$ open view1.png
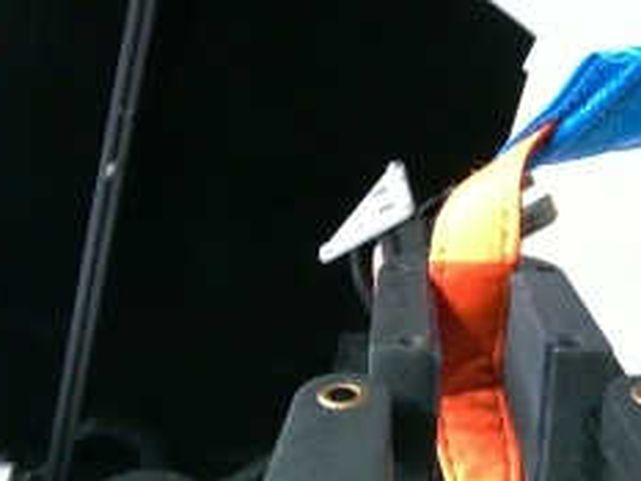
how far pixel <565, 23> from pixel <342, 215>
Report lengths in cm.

79 centimeters

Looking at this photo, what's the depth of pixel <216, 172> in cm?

124 centimeters

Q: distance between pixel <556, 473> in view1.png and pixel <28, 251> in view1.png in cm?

126 centimeters

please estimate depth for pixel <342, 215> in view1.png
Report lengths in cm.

131 centimeters

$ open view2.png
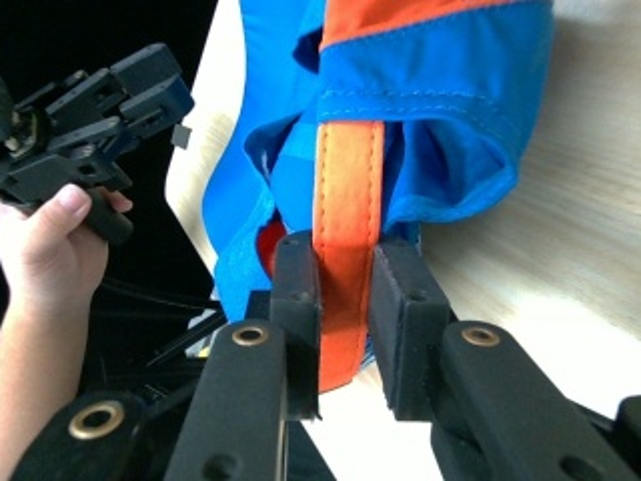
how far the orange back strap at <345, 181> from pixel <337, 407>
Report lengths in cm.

13 centimeters

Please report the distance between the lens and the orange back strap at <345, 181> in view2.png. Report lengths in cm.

10 centimeters

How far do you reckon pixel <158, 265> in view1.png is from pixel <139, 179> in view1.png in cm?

17 centimeters

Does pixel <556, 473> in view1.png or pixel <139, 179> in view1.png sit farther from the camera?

pixel <139, 179> in view1.png

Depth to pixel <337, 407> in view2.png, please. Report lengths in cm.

19 centimeters

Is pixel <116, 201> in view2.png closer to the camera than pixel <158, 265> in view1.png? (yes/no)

yes

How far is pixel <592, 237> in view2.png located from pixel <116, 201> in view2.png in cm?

29 centimeters

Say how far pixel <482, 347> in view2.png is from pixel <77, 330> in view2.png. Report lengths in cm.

33 centimeters

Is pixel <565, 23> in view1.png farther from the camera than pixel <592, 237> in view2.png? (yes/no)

yes

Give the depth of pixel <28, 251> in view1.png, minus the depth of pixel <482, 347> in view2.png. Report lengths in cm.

114 centimeters

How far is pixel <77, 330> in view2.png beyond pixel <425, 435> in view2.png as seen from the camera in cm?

16 centimeters

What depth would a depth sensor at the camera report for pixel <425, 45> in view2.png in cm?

9 centimeters

